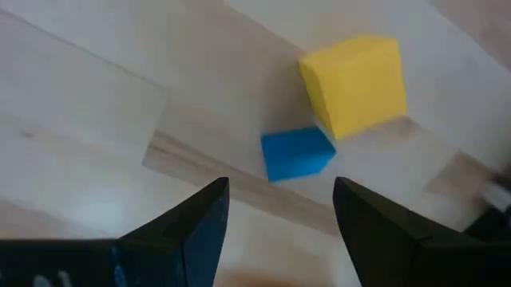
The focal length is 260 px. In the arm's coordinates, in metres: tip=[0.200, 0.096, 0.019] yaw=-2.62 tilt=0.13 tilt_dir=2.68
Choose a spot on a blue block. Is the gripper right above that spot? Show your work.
Blue block: pixel (299, 151)
Spot straight below the gripper: (275, 163)
Offset right in the image: about 0.013 m
Offset up in the image: about 0.004 m
Image right, in the arm's axes = (cos(yaw), sin(yaw)) = (cos(-2.62), sin(-2.62)) = (-0.867, -0.498)
Image up, in the arm's axes = (-sin(yaw), cos(yaw)) = (0.498, -0.867)
Move = offset right * image right + offset up * image up = 0.013 * (-0.867, -0.498) + 0.004 * (0.498, -0.867) = (-0.009, -0.010) m
Target = tip + move = (0.200, 0.096) + (-0.009, -0.010) = (0.191, 0.086) m
Distance to move = sqrt((-0.009)^2 + (-0.010)^2) = 0.013 m
Lined up (within 0.02 m)? 0.013 < 0.02, so yes
